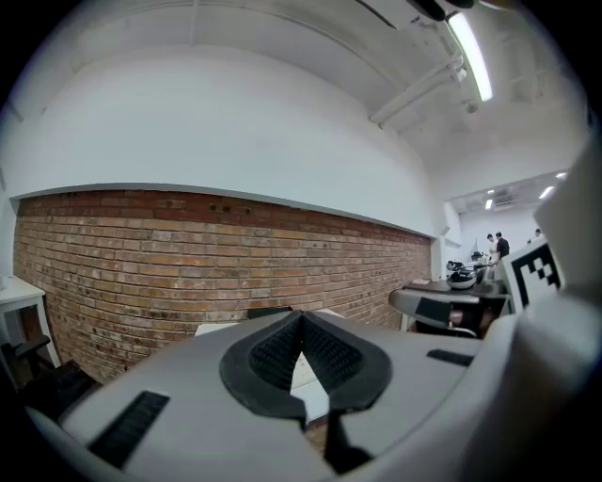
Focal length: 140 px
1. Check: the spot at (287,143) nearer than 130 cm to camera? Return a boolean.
True
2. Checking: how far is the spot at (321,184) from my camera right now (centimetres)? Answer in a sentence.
The distance from the camera to the spot at (321,184) comes out to 87.2 cm.
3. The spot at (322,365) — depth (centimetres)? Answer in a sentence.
Measured from the camera, the spot at (322,365) is 7.7 cm away.
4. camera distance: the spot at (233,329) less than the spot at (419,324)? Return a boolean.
True
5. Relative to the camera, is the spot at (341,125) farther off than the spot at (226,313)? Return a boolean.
True
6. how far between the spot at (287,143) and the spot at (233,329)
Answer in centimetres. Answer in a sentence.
The distance of the spot at (287,143) from the spot at (233,329) is about 98.1 cm.
